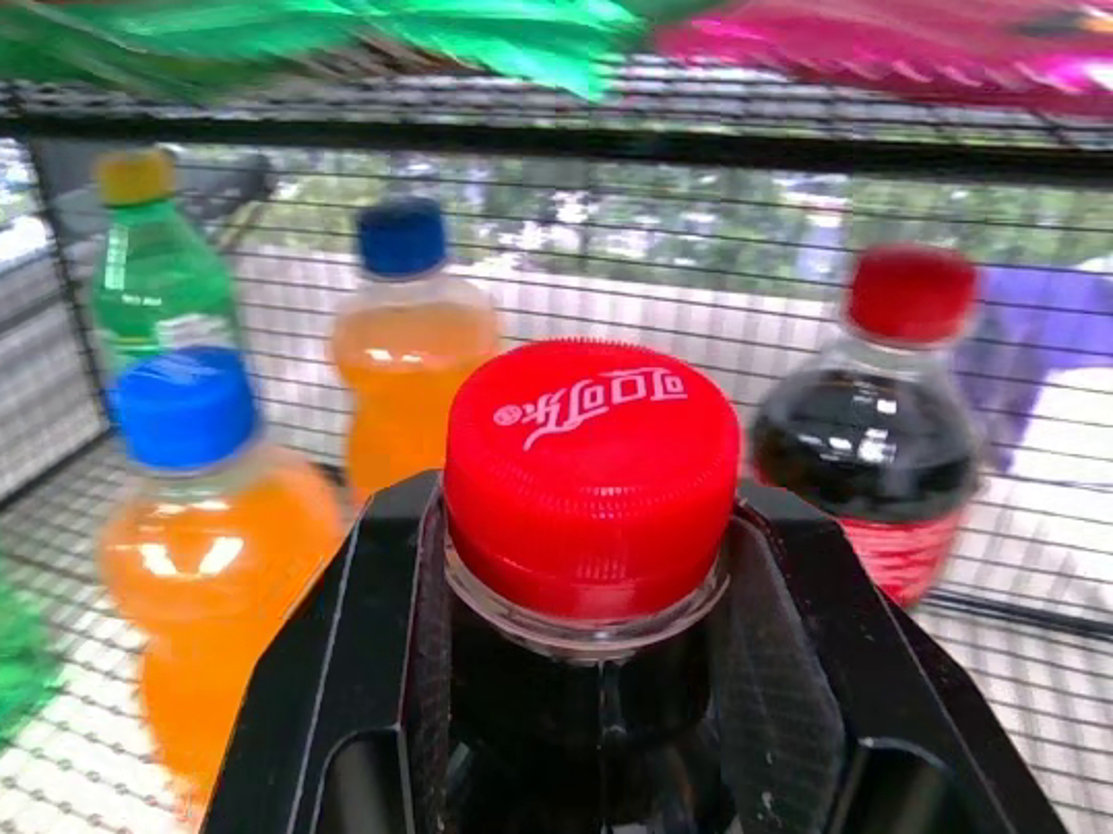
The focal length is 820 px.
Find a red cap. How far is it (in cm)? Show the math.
Position in the image: (591, 448)
Endpoints: (447, 468), (732, 496)
Size in pixels = √((732 − 447)² + (496 − 468)²) = 286 px
Physical size ≈ 2.6 cm
Depth = focal length × physical size ÷ size in pixels = 820 × 2.6 ÷ 286 = 7.5 cm
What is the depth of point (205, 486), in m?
0.174
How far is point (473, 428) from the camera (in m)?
0.076
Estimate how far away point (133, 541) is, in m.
0.179
